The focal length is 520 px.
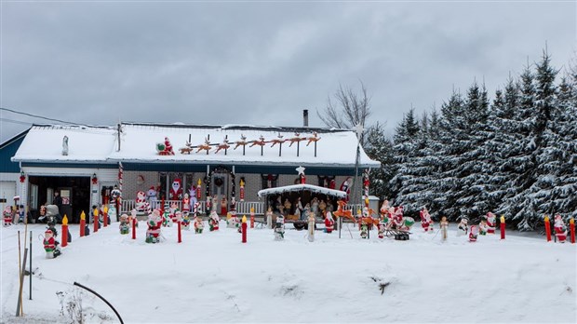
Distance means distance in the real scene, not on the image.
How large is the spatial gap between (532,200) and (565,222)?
5.26 ft

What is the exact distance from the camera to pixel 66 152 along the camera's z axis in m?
28.9

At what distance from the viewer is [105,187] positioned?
29500 millimetres

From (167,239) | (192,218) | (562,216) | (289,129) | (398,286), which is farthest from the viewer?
(289,129)

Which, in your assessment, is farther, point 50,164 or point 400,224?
point 50,164

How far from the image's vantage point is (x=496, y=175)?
26.2m

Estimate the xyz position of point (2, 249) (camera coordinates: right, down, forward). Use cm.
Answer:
(-972, 299, 1781)

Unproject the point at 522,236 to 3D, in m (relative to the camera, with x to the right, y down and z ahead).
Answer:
(10.13, 3.24, 22.70)

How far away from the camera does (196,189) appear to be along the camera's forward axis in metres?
28.5

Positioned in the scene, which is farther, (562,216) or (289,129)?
(289,129)

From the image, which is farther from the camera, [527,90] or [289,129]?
[289,129]

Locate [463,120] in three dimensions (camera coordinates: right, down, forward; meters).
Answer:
(10.37, -2.45, 31.00)

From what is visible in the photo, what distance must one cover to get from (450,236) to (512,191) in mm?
5369

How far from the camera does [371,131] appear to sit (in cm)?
4266

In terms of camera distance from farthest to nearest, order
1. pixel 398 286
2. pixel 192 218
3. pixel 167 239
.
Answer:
pixel 192 218, pixel 167 239, pixel 398 286

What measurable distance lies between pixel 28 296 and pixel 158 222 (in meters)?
5.53

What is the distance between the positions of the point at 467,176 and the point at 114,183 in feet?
64.5

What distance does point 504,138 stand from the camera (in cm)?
2584

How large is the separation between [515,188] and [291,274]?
15.5 m

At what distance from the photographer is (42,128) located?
31.8 metres

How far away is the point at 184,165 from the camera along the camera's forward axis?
28547 millimetres

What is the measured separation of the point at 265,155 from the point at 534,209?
14.0 metres

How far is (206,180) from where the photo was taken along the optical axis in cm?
2827
